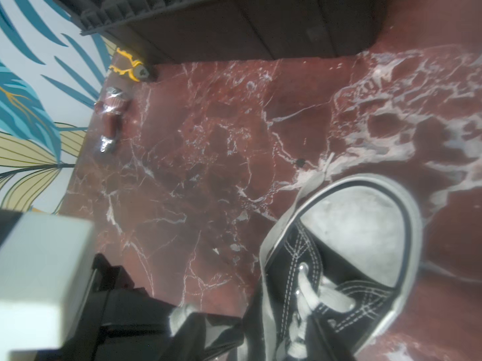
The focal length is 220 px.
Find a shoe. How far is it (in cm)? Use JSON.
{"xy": [340, 253], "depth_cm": 14.5}
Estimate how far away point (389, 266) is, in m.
0.129
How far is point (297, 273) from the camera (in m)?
0.164
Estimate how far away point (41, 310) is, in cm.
6.1
